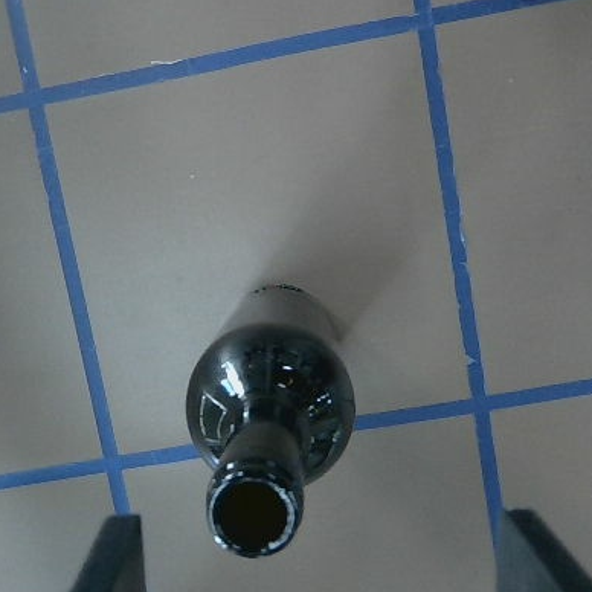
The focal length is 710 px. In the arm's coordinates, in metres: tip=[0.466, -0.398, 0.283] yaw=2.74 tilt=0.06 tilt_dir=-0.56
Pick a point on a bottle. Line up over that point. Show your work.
Bottle: pixel (269, 395)
Going straight down, the gripper lands at: (314, 400)
Offset right in the image ≈ -0.018 m
Offset up in the image ≈ 0.003 m
Image right, in the arm's axes = (cos(yaw), sin(yaw)) = (cos(2.74), sin(2.74)) = (-0.920, 0.391)
Image up, in the arm's axes = (-sin(yaw), cos(yaw)) = (-0.391, -0.920)
Move = offset right × image right + offset up × image up = -0.018 × (-0.920, 0.391) + 0.003 × (-0.391, -0.920) = (0.015, -0.010) m
New position = tip + move = (0.466, -0.398) + (0.015, -0.010) = (0.481, -0.408) m
Length of the move = √(0.015² + (-0.010)²) = 0.018 m
Lined up before moving (within 0.02 m)? 0.018 < 0.02, so yes
